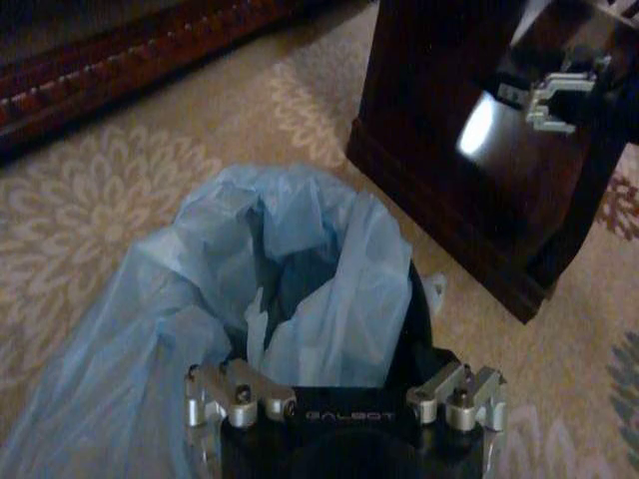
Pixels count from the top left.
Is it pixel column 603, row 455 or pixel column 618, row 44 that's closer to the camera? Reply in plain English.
Pixel column 618, row 44 is nearer the lens.
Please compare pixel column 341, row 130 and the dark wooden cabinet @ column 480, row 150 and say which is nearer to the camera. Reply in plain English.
The dark wooden cabinet @ column 480, row 150, I think.
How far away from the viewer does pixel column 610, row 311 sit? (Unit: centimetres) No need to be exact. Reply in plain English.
Roughly 63 cm.
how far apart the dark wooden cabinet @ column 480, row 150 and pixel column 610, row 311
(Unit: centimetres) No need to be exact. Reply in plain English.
The distance is about 37 cm.
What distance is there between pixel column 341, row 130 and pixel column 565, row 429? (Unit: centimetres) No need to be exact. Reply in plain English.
Roughly 61 cm.
